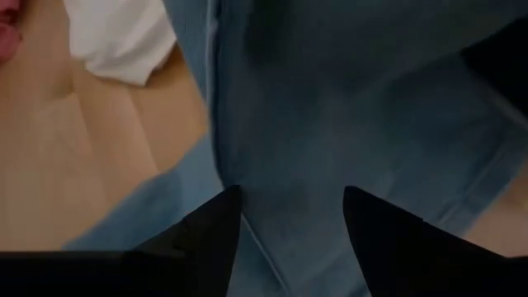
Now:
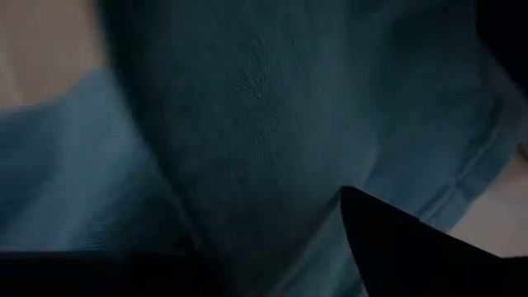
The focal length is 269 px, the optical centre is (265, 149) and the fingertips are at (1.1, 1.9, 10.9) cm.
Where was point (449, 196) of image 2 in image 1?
[455, 210]
